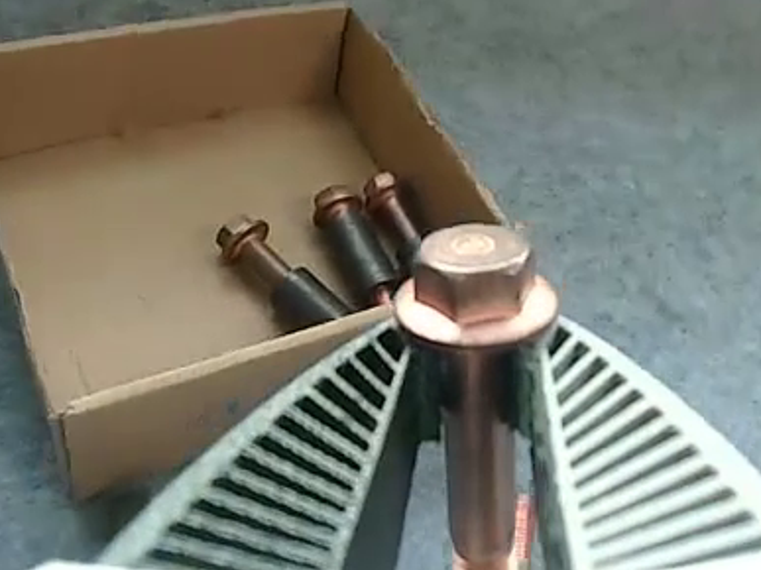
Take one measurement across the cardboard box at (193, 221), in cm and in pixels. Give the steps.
Real size ~ 15.9 cm
Edges: (10, 277), (451, 143)
Size in pixels = sqrt((451 - 10)**2 + (277 - 143)**2) = 461 px
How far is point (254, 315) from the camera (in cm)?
31.8
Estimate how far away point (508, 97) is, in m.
0.437
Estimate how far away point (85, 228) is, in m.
0.323
